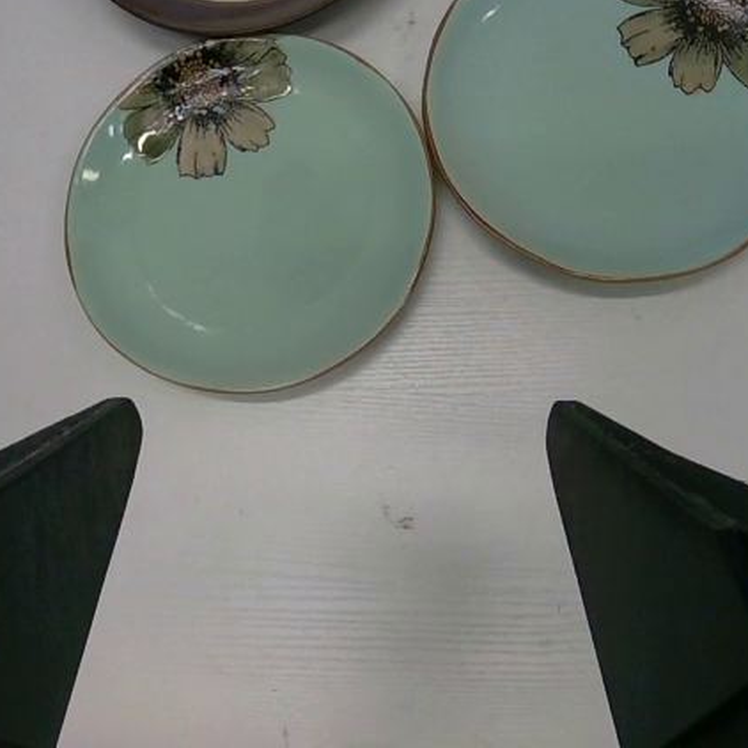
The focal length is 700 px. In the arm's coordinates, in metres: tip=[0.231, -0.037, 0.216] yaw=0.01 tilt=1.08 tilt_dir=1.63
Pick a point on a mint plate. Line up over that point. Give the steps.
Mint plate: at (252, 234)
Spot straight below the gripper: (396, 445)
Gap right in the picture ≈ -0.077 m
Gap up in the picture ≈ 0.112 m
Picture right, in the arm's axes = (cos(yaw), sin(yaw)) = (cos(0.01), sin(0.01)) = (1.000, 0.010)
Picture up, in the arm's axes = (-sin(yaw), cos(yaw)) = (-0.010, 1.000)
Move = gap right * picture right + gap up * picture up = -0.077 * (1.000, 0.010) + 0.112 * (-0.010, 1.000) = (-0.078, 0.111) m
Goal = tip + move = (0.231, -0.037) + (-0.078, 0.111) = (0.153, 0.074) m
Distance to move = sqrt((-0.078)^2 + 0.111^2) = 0.136 m
Lined up before moving (within 0.02 m)? 0.136 >= 0.02, so no
